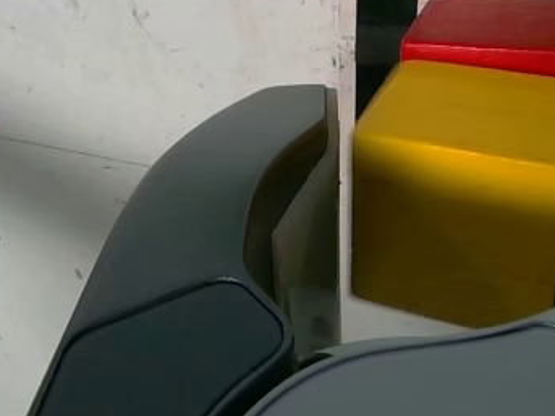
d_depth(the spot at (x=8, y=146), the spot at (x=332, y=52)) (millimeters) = 85
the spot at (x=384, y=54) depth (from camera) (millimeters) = 188
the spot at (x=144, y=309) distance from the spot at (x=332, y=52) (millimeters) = 137
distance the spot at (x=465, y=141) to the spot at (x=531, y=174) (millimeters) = 13
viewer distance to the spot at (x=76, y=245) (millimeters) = 301
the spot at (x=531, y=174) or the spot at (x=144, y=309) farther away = spot at (x=531, y=174)
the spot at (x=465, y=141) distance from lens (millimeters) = 107
